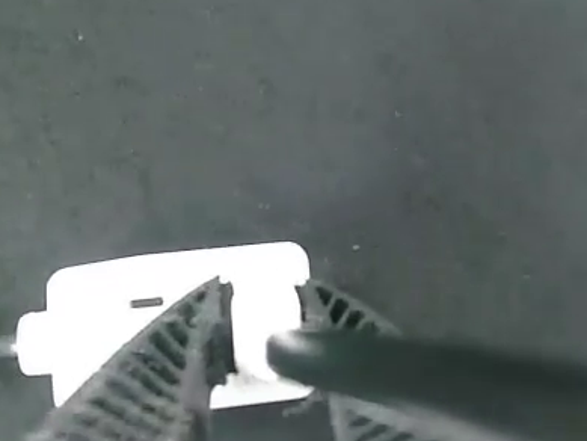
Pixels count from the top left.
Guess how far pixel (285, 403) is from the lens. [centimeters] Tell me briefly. The distance from the camera to pixel (285, 403) is 15.2 cm.
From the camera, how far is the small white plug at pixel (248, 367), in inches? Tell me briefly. The small white plug at pixel (248, 367) lies at roughly 4.8 in from the camera.
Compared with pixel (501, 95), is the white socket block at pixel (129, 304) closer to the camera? Yes
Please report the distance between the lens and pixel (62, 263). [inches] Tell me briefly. Seen from the camera, pixel (62, 263) lies at a depth of 6.0 in.
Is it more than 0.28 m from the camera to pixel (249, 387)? No
